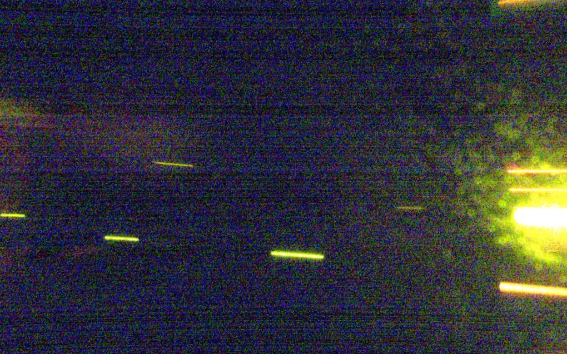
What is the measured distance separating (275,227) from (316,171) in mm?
811

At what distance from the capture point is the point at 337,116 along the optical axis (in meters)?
5.58

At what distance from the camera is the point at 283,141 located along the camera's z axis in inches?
241

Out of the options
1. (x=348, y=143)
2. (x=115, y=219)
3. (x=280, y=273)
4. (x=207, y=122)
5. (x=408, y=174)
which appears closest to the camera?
(x=408, y=174)

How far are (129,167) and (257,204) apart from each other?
9.14 feet

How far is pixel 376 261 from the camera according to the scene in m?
5.99

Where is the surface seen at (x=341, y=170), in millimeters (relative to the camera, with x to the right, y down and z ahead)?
(597, -66, 5640)

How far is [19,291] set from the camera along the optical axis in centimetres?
714

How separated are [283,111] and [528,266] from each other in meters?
2.97

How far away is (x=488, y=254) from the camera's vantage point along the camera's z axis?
4905 millimetres

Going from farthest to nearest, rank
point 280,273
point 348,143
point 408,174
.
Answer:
point 280,273, point 348,143, point 408,174

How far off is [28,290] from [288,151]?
3.97m

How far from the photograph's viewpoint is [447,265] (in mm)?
5117

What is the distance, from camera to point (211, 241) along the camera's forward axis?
6.76m

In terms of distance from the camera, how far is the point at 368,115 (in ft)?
21.9

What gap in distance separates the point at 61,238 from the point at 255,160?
398 centimetres

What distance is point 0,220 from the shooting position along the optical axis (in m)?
11.3

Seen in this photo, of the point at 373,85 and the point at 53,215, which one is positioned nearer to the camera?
the point at 373,85

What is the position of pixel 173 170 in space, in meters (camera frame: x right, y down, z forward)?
(-1.45, -0.08, 7.27)

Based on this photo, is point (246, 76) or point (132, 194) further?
point (132, 194)

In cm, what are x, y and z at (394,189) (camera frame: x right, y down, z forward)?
(106, 12, 517)

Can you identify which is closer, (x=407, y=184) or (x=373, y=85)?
(x=407, y=184)

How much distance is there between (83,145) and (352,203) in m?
4.96
